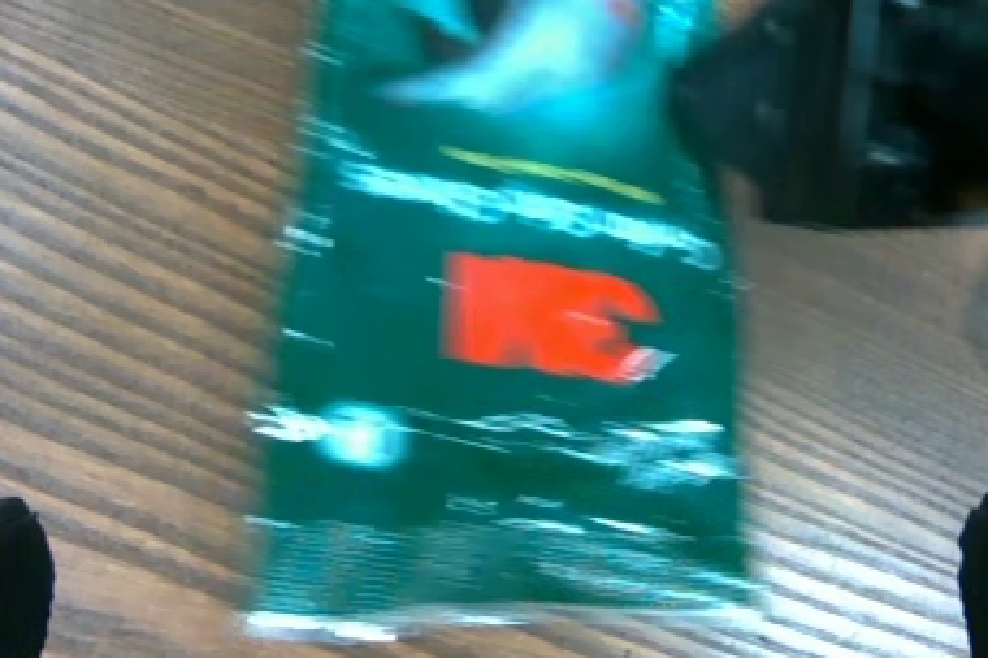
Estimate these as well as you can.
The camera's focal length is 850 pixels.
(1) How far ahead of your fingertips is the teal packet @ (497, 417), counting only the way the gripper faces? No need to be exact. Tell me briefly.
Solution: 0.11 m in the pointing direction.
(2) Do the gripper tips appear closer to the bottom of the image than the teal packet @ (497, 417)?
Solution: Yes.
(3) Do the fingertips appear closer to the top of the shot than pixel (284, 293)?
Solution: No.
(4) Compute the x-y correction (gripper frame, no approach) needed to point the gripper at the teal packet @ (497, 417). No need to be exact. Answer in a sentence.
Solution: It's 0.01 m to the left and 0.07 m down.
